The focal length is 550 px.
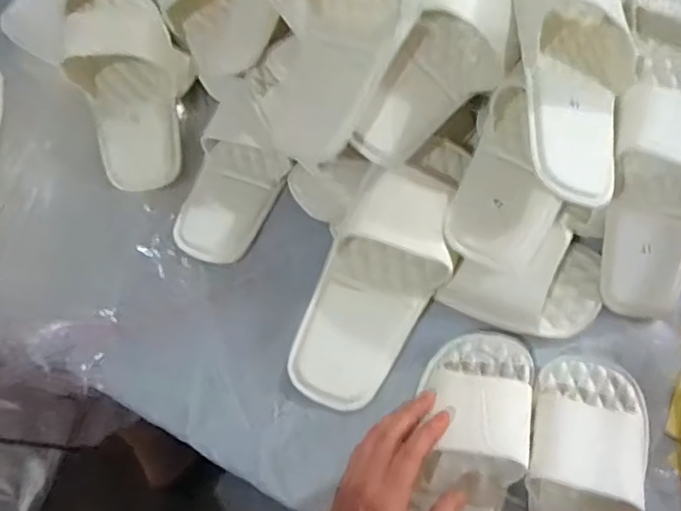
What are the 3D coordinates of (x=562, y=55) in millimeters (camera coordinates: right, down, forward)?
(188, -168, 451)

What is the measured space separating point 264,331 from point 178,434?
0.389 feet

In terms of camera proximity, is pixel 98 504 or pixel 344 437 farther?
pixel 98 504

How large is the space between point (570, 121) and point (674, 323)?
21.6cm

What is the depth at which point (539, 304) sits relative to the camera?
473mm

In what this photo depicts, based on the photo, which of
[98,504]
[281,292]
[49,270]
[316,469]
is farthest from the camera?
[98,504]

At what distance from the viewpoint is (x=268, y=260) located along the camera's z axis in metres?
0.57

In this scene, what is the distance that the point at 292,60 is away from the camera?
21.53 inches

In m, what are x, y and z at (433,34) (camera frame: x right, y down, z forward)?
(0.084, -0.192, 0.491)

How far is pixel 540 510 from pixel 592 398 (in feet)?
0.34

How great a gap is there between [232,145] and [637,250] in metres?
0.42

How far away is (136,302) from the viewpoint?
1.920 feet

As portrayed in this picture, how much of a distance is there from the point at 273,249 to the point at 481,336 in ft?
0.74

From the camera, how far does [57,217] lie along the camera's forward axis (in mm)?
623

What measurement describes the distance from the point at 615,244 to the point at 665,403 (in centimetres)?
14.9

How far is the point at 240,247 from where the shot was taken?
585mm

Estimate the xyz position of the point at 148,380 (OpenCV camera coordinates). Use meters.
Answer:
(-0.175, 0.120, 0.546)

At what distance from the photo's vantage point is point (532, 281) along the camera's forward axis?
0.47 metres

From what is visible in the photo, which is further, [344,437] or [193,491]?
[193,491]

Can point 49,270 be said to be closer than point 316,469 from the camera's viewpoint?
No

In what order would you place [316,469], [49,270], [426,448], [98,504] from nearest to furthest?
[426,448]
[316,469]
[49,270]
[98,504]

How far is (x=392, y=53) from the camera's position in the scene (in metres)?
0.47

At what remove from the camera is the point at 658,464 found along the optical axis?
0.41 meters
